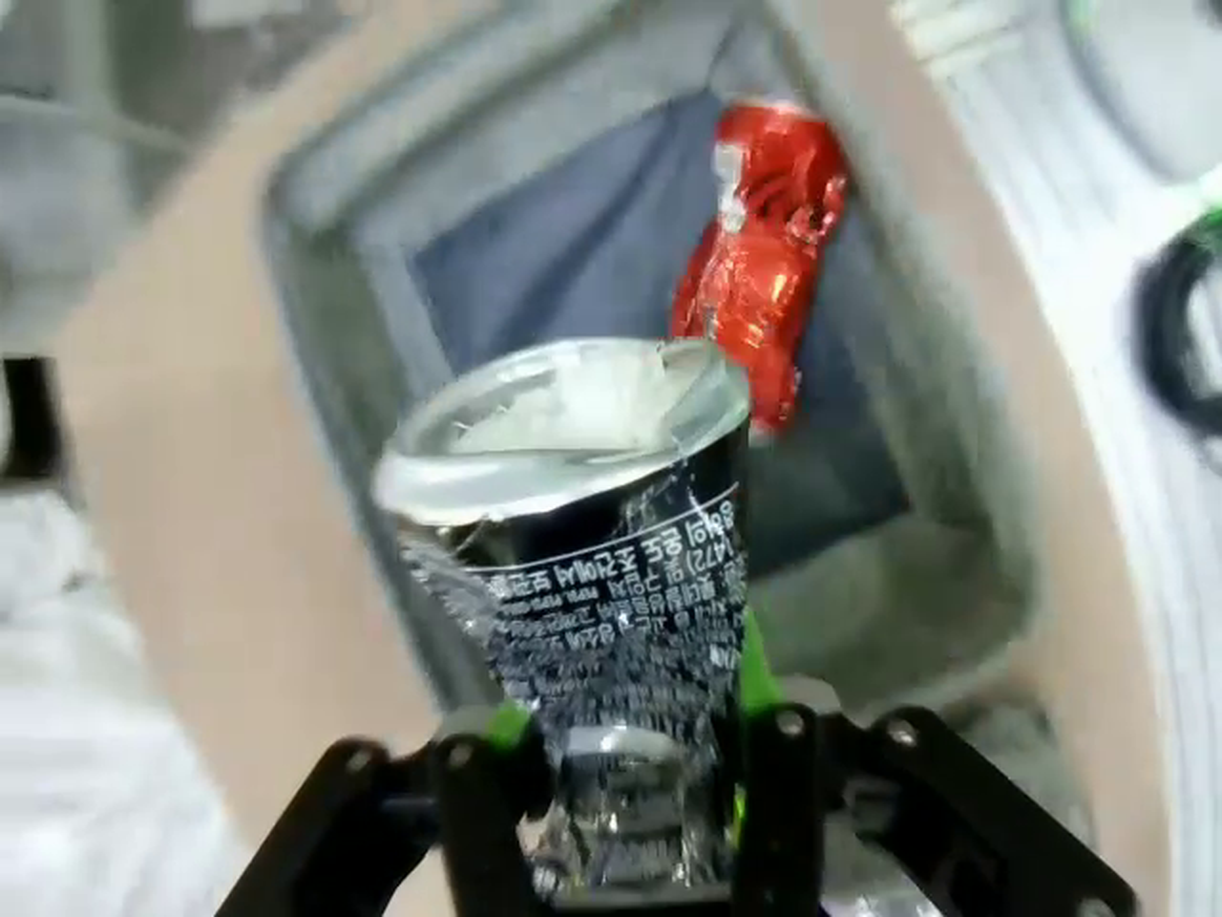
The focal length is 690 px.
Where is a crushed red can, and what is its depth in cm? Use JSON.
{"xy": [745, 295], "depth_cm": 24.2}
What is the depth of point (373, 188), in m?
0.281
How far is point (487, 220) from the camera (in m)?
0.304
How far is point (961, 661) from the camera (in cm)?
20.2
